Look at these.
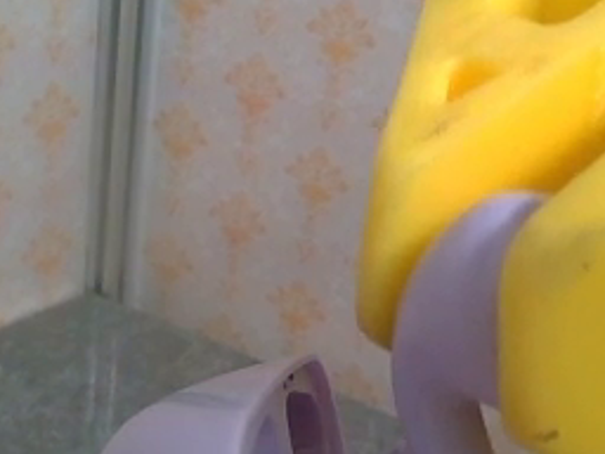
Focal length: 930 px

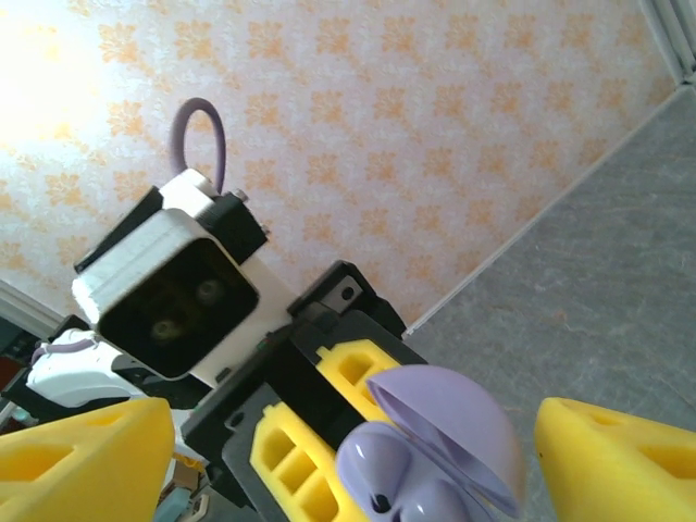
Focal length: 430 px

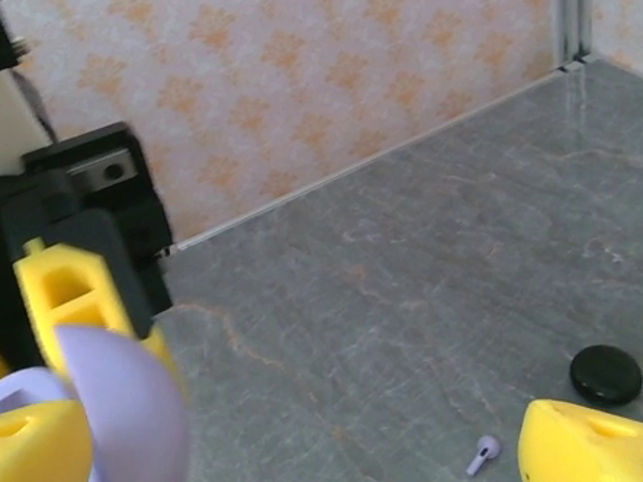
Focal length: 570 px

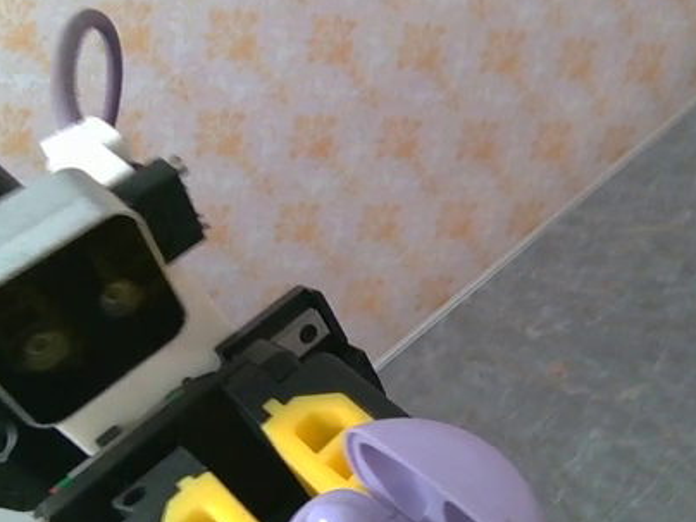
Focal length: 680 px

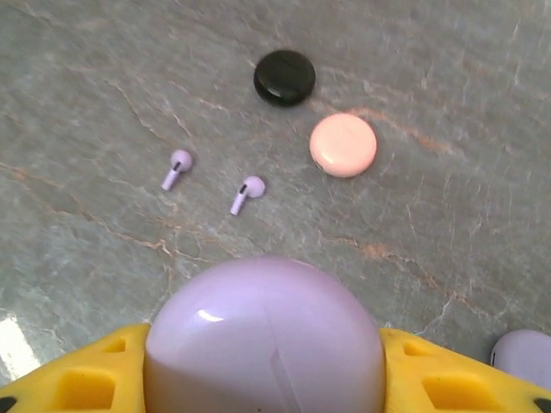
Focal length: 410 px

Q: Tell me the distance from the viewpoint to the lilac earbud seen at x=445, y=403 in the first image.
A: 64 mm
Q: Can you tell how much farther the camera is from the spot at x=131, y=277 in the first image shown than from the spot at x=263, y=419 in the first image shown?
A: 861 mm
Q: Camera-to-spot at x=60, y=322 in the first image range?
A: 838 mm
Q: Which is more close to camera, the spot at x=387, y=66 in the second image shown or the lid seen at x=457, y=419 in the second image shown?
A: The lid seen at x=457, y=419 in the second image shown
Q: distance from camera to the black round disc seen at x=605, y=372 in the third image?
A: 436 mm
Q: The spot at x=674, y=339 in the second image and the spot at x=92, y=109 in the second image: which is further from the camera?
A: The spot at x=92, y=109 in the second image
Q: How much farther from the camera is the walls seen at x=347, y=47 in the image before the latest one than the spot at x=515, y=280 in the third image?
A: 145 mm
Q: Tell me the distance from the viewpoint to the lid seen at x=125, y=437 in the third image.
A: 108 mm
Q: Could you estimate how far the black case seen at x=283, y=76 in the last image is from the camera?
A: 318 mm
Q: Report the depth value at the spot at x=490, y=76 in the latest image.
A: 348 mm
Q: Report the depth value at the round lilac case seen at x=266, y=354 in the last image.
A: 74 mm
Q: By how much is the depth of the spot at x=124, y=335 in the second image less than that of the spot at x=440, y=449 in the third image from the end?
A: 328 mm
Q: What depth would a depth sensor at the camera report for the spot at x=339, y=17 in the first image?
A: 773 mm
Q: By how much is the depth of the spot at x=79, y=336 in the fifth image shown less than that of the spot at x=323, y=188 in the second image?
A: 406 mm
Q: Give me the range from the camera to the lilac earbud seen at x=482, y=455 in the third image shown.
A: 433 mm
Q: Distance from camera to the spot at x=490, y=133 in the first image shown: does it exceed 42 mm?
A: Yes
